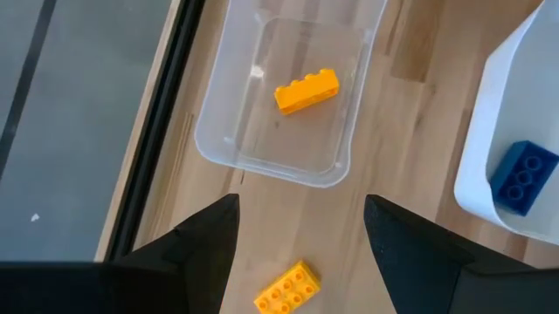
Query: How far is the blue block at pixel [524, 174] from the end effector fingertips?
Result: 26.8 centimetres
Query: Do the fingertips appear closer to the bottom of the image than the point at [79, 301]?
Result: no
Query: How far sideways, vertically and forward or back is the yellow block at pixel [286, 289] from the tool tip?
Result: left: 0.5 centimetres, down: 16.9 centimetres and forward: 13.0 centimetres
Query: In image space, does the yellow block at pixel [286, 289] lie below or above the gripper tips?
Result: below
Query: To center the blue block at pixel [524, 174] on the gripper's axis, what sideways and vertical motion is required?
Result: right: 21.9 centimetres and down: 4.8 centimetres
